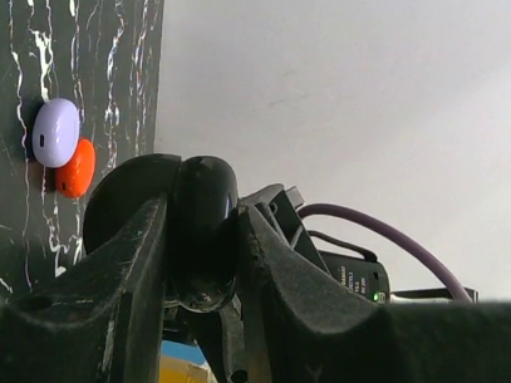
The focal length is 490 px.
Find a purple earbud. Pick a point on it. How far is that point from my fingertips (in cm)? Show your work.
Where the fingertips would meet: at (202, 208), depth ≈ 14.9 cm
Purple earbud: at (57, 128), depth ≈ 33.4 cm
Ahead = object depth - fingertip depth = 33.4 - 14.9 = 18.5 cm
Right of the fingertips ≈ -10.1 cm
Down from the fingertips ≈ -3.0 cm
Total distance = √(ahead² + right² + down²) = √(18.5² + (-10.1)² + (-3.0)²) = 21.3 cm
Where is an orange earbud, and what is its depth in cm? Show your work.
Pixel: (73, 178)
Edges: (61, 193), (94, 149)
Size in the image = √((94 - 61)² + (193 - 149)²) = 55 px
Physical size ≈ 4.6 cm
Depth = focal length × physical size / size in the image = 490 × 4.6 / 55 = 41.0 cm
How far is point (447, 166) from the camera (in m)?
0.783
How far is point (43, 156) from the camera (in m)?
0.337
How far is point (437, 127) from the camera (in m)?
0.759
